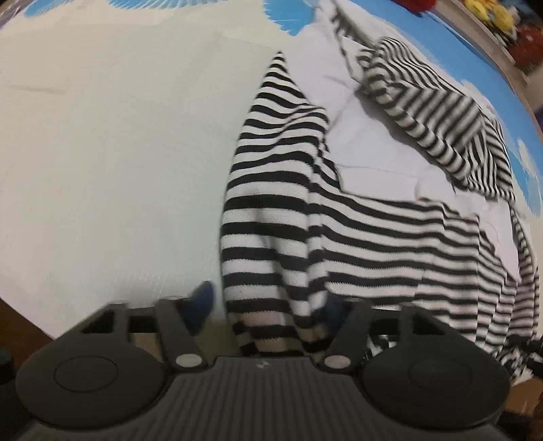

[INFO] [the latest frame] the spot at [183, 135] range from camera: 19 centimetres
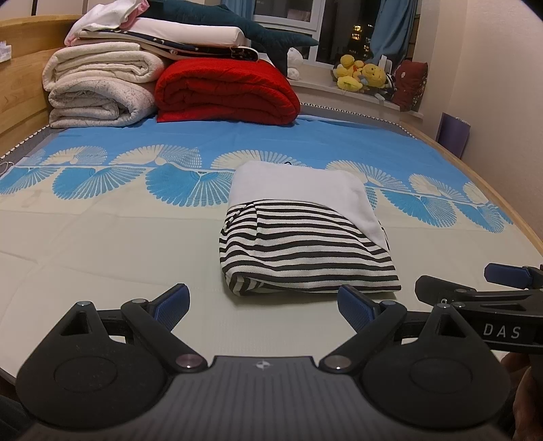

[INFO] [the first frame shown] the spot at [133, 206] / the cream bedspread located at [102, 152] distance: 6 centimetres
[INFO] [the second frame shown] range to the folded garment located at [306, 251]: 32 centimetres
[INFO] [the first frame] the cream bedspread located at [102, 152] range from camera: 17 centimetres
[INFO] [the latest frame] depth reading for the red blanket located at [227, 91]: 83 centimetres
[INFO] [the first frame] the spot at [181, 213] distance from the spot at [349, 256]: 13 centimetres
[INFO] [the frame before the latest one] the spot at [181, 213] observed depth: 17 centimetres
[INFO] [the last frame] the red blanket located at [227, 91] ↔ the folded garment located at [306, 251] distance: 76 centimetres
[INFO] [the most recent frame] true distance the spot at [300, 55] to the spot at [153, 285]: 149 centimetres
